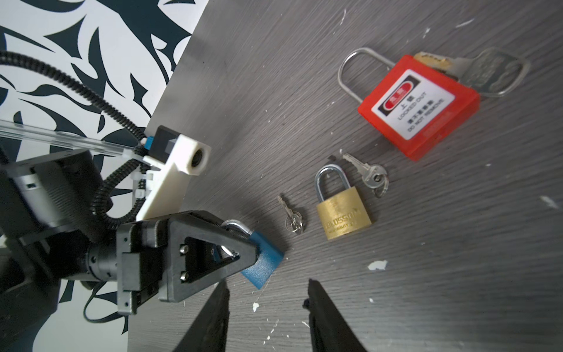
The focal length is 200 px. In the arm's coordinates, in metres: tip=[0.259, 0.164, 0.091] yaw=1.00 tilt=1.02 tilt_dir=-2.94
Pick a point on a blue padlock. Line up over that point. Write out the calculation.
Blue padlock: at (264, 259)
Going straight down, the gripper lands at: (266, 290)
Offset right in the picture ≈ -0.062 m
Offset up in the picture ≈ -0.001 m
Picture right, in the arm's axes = (cos(yaw), sin(yaw)) = (cos(1.00), sin(1.00)) = (0.540, 0.841)
Picture up, in the arm's axes = (-sin(yaw), cos(yaw)) = (-0.841, 0.540)
Move = offset right × picture right + offset up × picture up = -0.062 × (0.540, 0.841) + (-0.001) × (-0.841, 0.540) = (-0.033, -0.053) m
New position = tip + move = (0.259, 0.164) + (-0.033, -0.053) = (0.226, 0.111) m
Distance to move = √((-0.033)² + (-0.053)²) = 0.062 m
Already lined up (within 0.02 m)? 0.062 ≥ 0.02, so no
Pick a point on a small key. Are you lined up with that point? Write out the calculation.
Small key: at (289, 213)
Going straight down, the gripper lands at: (266, 290)
Offset right in the picture ≈ -0.052 m, after correcting for the viewing angle (in raw pixels, the point is right of the landing spot)
Offset up in the picture ≈ 0.036 m
Picture right, in the arm's axes = (cos(yaw), sin(yaw)) = (cos(1.00), sin(1.00)) = (0.540, 0.841)
Picture up, in the arm's axes = (-sin(yaw), cos(yaw)) = (-0.841, 0.540)
Move = offset right × picture right + offset up × picture up = -0.052 × (0.540, 0.841) + 0.036 × (-0.841, 0.540) = (-0.058, -0.024) m
New position = tip + move = (0.259, 0.164) + (-0.058, -0.024) = (0.201, 0.140) m
Distance to move = √((-0.058)² + (-0.024)²) = 0.063 m
Lined up (within 0.02 m)? 0.063 ≥ 0.02, so no
